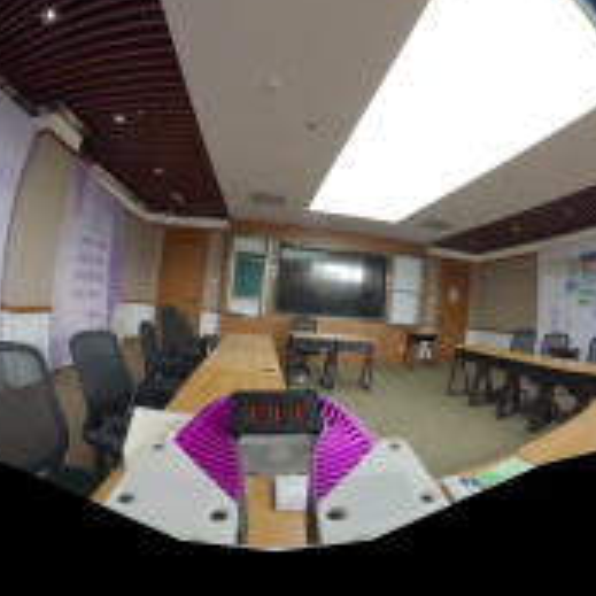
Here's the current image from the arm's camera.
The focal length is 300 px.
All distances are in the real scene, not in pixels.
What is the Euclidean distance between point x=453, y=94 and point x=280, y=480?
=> 2.2 metres
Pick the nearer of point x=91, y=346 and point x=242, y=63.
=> Point x=91, y=346
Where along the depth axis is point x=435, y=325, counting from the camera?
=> 6.2 metres
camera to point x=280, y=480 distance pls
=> 0.6 metres
